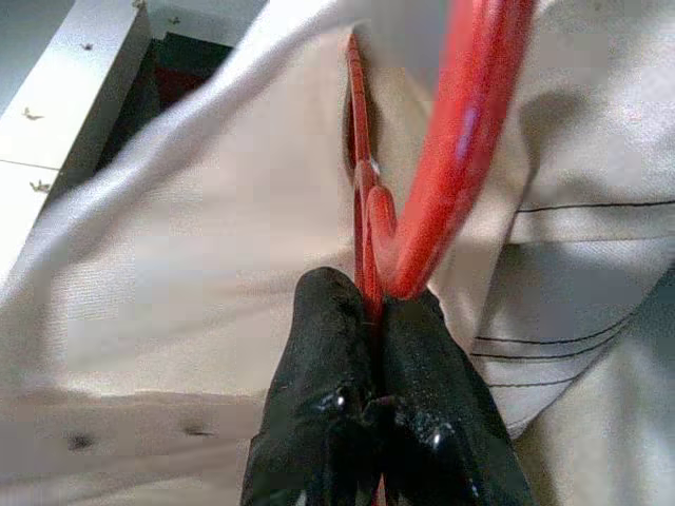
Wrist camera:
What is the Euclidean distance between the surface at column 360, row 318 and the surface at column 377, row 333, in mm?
4

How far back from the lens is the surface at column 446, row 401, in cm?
6.0

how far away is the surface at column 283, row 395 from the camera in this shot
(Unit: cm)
6.3

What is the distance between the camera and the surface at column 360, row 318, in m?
0.073

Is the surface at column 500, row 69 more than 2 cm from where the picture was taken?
yes

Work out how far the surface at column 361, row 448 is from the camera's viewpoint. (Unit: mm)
61

